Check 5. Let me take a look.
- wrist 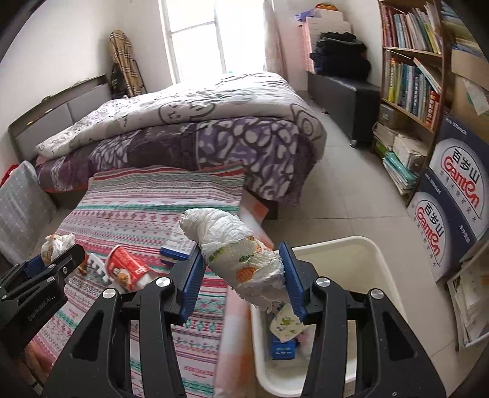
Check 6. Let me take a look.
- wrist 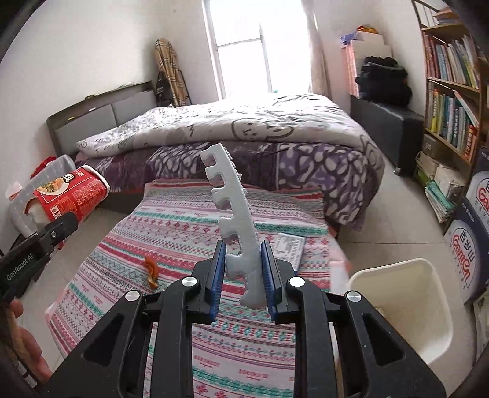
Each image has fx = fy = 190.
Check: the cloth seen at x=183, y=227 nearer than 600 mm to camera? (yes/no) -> Yes
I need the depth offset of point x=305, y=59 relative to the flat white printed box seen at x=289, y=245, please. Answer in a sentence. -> Point x=305, y=59 is more remote from the camera than the flat white printed box seen at x=289, y=245 by 1486 mm.
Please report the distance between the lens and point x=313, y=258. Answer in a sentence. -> Point x=313, y=258 lies at roughly 324 mm from the camera.
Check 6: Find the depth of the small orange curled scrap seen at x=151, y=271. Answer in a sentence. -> Seen from the camera, the small orange curled scrap seen at x=151, y=271 lies at a depth of 327 mm.
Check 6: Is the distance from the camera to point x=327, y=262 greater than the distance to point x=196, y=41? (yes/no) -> No
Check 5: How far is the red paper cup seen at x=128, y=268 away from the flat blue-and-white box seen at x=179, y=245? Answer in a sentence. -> Measured in 3D, the distance from the red paper cup seen at x=128, y=268 to the flat blue-and-white box seen at x=179, y=245 is 94 mm.
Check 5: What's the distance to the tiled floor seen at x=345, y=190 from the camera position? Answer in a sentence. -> From where the picture was taken, the tiled floor seen at x=345, y=190 is about 752 mm away.
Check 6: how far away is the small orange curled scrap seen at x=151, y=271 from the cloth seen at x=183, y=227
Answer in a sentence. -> The estimated distance from the small orange curled scrap seen at x=151, y=271 to the cloth seen at x=183, y=227 is 140 mm.
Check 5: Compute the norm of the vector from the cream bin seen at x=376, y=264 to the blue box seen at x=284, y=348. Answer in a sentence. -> Measured point to point, the cream bin seen at x=376, y=264 and the blue box seen at x=284, y=348 are 275 mm apart.
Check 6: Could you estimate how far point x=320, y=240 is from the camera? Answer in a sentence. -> Point x=320, y=240 is at a depth of 354 mm.
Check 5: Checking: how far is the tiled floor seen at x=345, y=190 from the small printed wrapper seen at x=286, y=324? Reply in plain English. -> Straight-line distance, the tiled floor seen at x=345, y=190 to the small printed wrapper seen at x=286, y=324: 627 mm.
